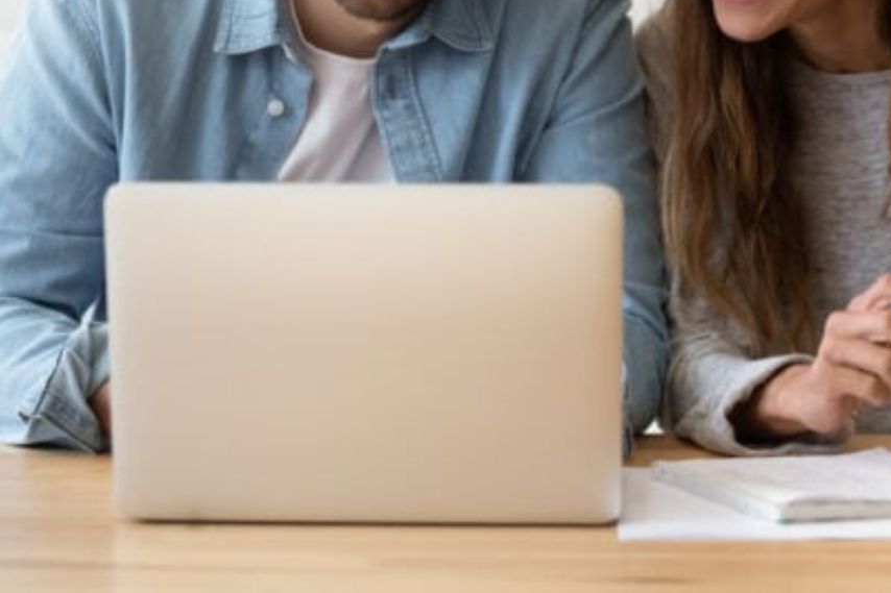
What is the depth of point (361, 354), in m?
3.396
